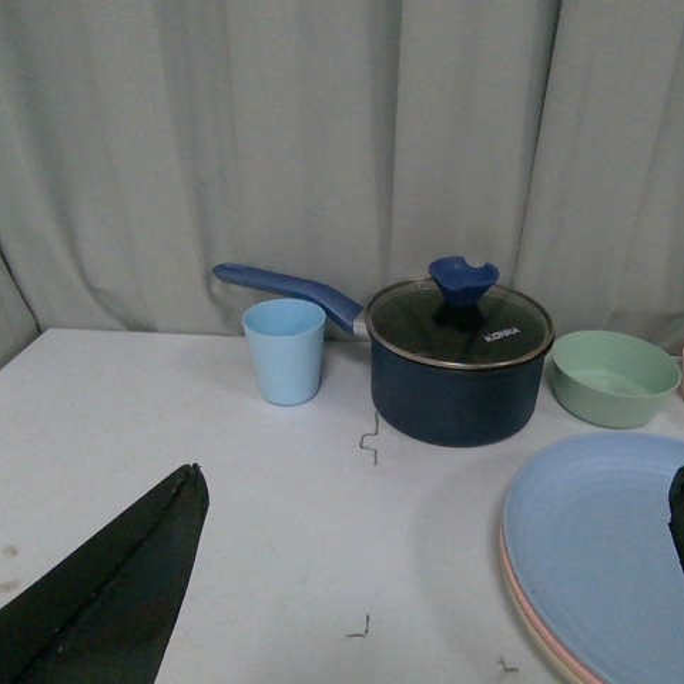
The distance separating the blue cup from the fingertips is 43.9 centimeters.
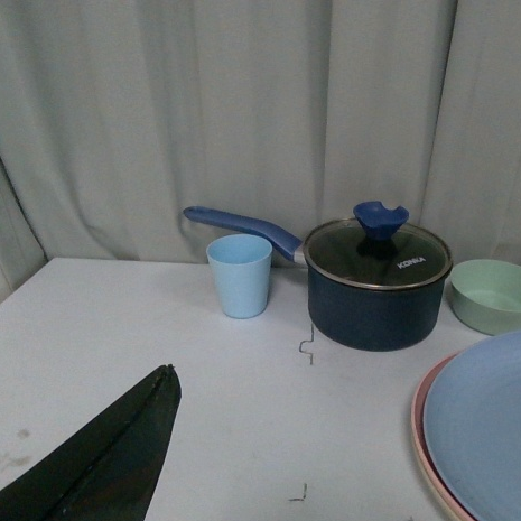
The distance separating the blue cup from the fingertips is 42.4 centimeters.
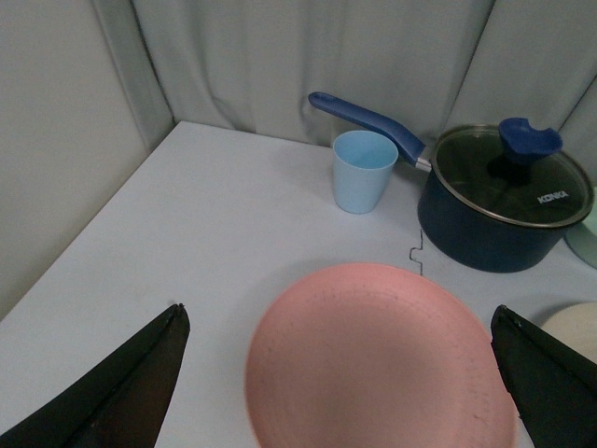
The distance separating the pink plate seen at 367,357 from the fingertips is 27.6 centimeters.
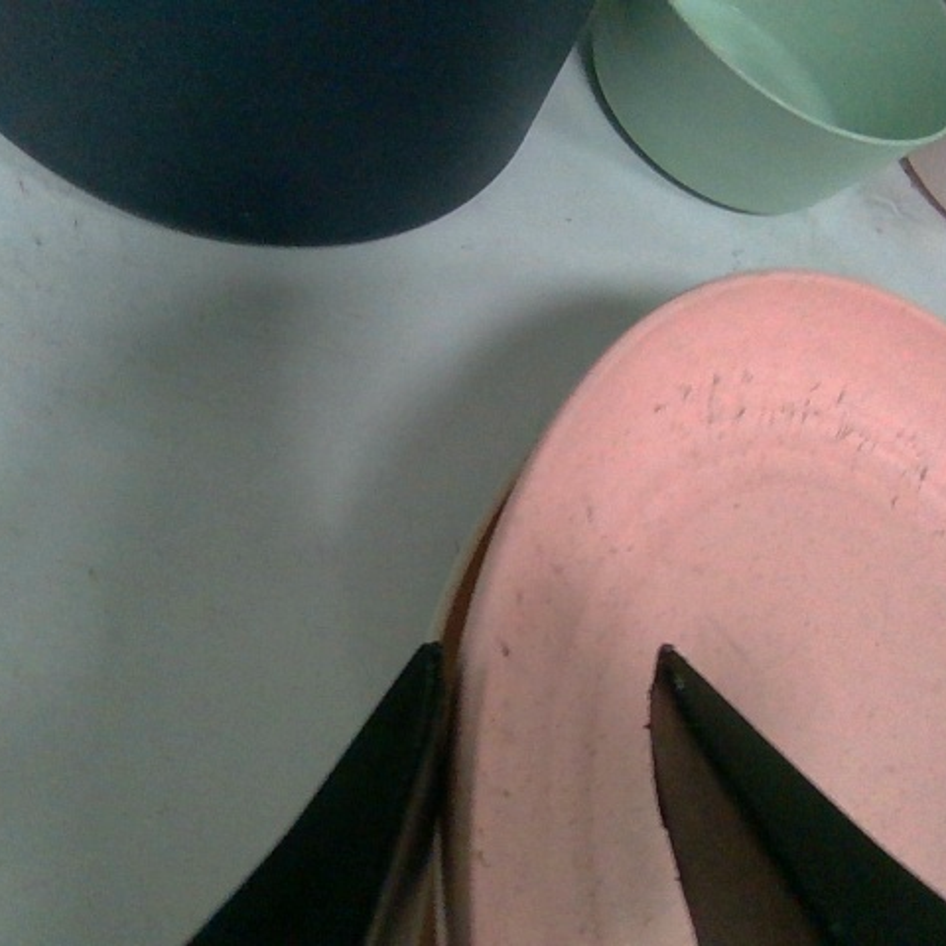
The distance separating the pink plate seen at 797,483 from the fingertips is 10.5 centimeters.
